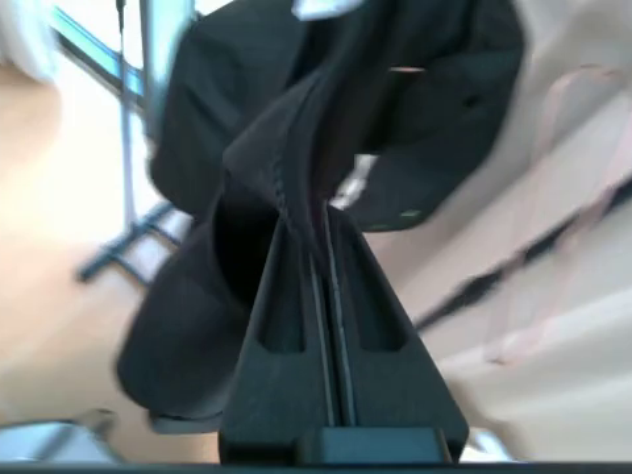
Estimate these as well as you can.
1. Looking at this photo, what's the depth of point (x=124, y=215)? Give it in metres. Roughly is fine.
Point (x=124, y=215) is at a depth of 1.26 m.
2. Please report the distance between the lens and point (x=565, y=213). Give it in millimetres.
In this image, the depth of point (x=565, y=213) is roughly 734 mm.
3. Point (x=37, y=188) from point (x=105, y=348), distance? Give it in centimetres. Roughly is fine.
Point (x=105, y=348) lies at a distance from point (x=37, y=188) of about 54 cm.
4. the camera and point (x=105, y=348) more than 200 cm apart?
No
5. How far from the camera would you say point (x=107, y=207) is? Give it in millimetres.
The camera sees point (x=107, y=207) at a depth of 1253 mm.
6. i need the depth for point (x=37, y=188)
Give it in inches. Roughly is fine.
The z-distance from the camera to point (x=37, y=188) is 48 in.
